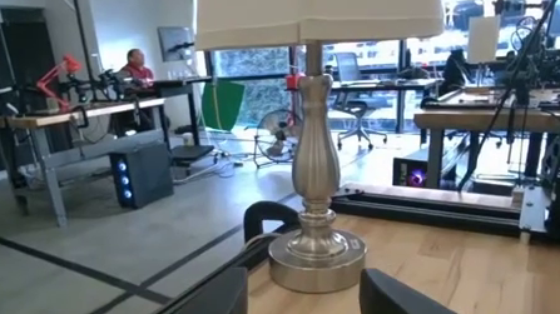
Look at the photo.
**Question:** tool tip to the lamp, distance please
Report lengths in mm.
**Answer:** 297

